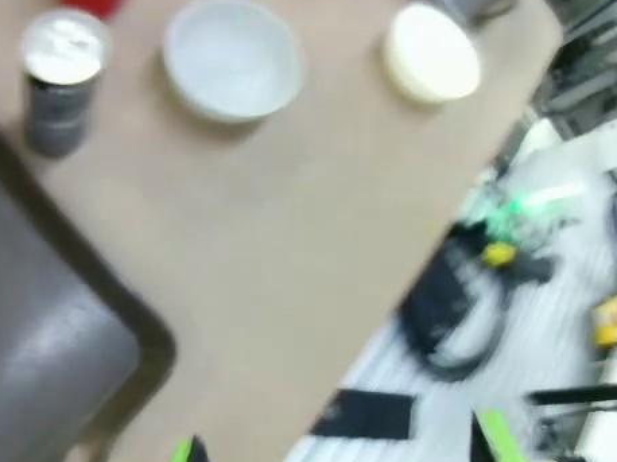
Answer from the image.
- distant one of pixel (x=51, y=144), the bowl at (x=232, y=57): The bowl at (x=232, y=57).
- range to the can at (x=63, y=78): 0.238 metres.
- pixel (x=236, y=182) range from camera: 0.399 metres.
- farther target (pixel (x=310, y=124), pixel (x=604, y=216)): Pixel (x=604, y=216).
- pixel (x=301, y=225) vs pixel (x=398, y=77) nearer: Pixel (x=301, y=225).
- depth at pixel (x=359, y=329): 0.423 metres.
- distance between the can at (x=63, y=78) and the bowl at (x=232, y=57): 0.199 metres.
